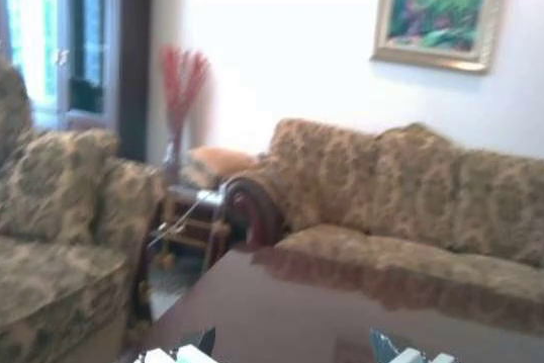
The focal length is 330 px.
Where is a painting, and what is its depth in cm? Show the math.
Location: (441, 24)
Edge pixels: (379, 14), (497, 28)
Span in the image = √((497 − 379)² + (28 − 14)²) = 119 px
Real span ≈ 81.9 cm
Depth = focal length × real span ÷ span in the image = 330 × 81.9 ÷ 119 = 227.1 cm
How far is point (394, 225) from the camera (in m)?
2.222
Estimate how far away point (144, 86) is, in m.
2.755
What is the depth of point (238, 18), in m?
2.630
